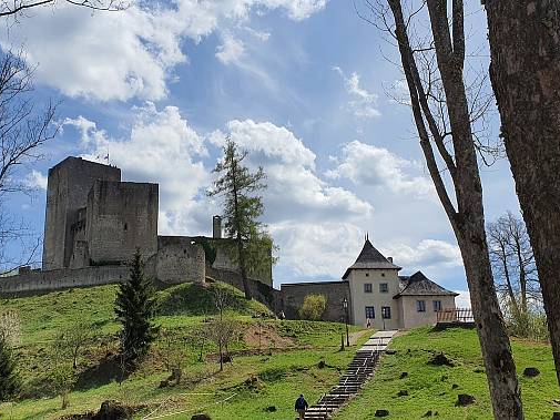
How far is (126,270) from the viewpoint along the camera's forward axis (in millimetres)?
50962

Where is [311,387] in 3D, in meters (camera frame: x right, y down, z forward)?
(1.19, 6.96, 24.61)

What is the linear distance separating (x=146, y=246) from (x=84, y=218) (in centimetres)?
733

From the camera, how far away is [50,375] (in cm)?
2844

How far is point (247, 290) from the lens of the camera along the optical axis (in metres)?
47.7

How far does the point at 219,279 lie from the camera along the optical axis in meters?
54.4

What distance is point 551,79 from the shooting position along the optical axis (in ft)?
10.3

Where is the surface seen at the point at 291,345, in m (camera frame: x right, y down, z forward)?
(0.58, 7.39, 34.20)

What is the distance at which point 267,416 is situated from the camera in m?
20.7

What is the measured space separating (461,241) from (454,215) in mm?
265

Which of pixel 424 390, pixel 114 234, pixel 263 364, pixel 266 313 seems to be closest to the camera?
pixel 424 390

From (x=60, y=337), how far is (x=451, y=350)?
19.0 metres

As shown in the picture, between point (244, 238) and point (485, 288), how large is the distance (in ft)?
135

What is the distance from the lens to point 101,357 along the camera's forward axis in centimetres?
3084

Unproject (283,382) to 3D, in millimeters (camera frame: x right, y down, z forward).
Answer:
(115, 7046, 25488)

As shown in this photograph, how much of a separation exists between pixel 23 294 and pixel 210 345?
2419cm

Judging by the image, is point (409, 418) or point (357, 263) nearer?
point (409, 418)

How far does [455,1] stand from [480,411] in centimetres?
1525

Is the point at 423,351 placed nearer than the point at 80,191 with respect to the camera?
Yes

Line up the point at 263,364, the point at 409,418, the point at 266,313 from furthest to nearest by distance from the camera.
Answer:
the point at 266,313
the point at 263,364
the point at 409,418

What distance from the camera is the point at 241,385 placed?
25.1m

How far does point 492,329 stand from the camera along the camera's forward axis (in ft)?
19.1
